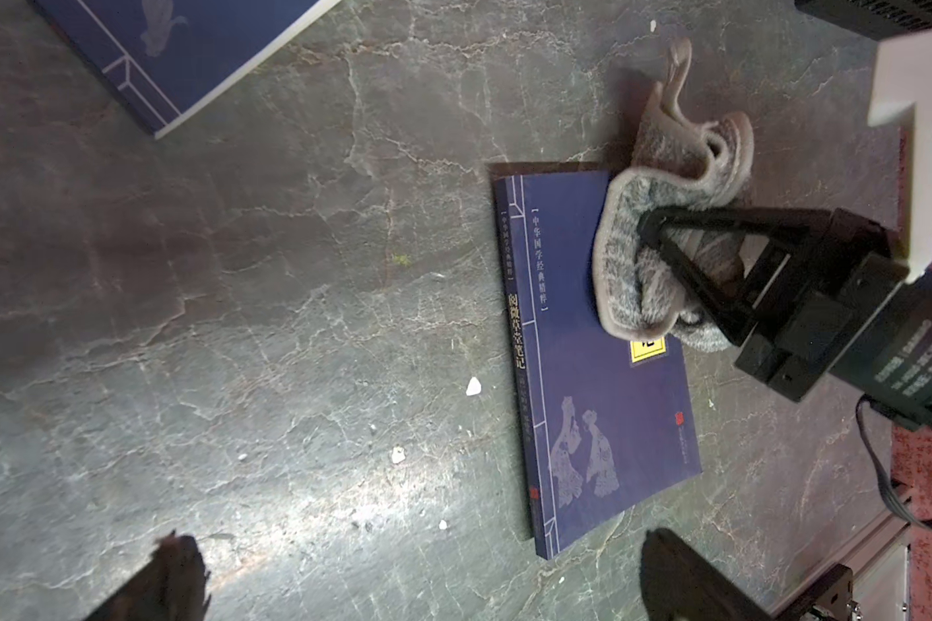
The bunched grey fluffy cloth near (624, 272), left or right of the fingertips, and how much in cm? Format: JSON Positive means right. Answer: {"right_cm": 11.4}
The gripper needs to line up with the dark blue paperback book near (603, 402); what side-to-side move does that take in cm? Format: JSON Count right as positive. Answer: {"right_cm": 10.3}
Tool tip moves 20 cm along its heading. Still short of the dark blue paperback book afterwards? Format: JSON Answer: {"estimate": false}
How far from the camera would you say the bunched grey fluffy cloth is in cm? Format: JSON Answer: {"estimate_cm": 25.2}
